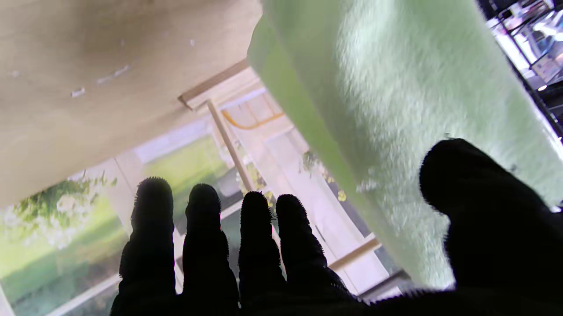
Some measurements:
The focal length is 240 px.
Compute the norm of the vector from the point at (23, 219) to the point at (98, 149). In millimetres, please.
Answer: My estimate is 209 millimetres.
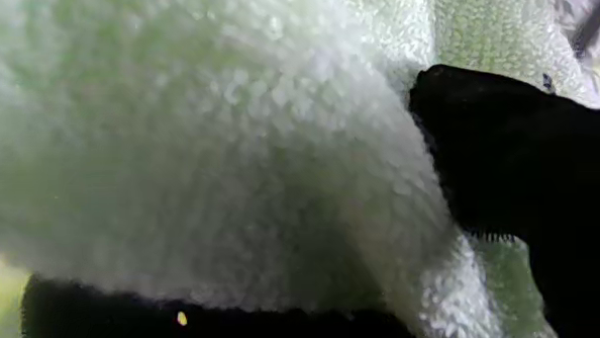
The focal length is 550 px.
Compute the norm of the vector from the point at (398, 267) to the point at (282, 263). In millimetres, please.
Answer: My estimate is 17 millimetres.
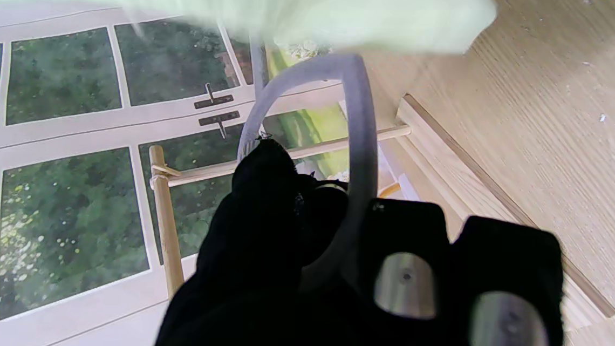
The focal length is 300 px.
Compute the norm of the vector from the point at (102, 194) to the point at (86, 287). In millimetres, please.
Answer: My estimate is 141 millimetres.
